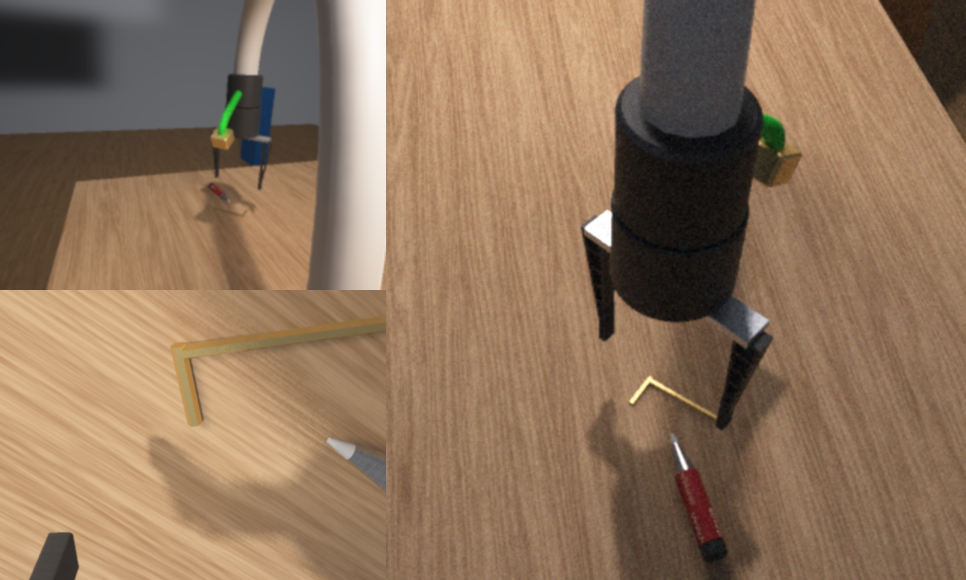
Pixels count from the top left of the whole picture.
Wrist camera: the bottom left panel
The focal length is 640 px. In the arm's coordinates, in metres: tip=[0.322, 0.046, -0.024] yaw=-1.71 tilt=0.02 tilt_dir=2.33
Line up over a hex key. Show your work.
Hex key: pixel (271, 340)
Spot straight below the gripper: (279, 414)
Error right in the picture ≈ -0.003 m
Error up in the picture ≈ 0.027 m
Picture right, in the arm's axes = (cos(yaw), sin(yaw)) = (cos(-1.71), sin(-1.71)) = (-0.139, -0.990)
Picture up, in the arm's axes = (-sin(yaw), cos(yaw)) = (0.990, -0.139)
Move = error right * picture right + error up * picture up = -0.003 * (-0.139, -0.990) + 0.027 * (0.990, -0.139) = (0.027, -0.001) m
New position = tip + move = (0.322, 0.046) + (0.027, -0.001) = (0.349, 0.045) m
Distance to move = sqrt(0.027^2 + (-0.001)^2) = 0.027 m
Lined up before moving (within 0.02 m)? 0.027 >= 0.02, so no
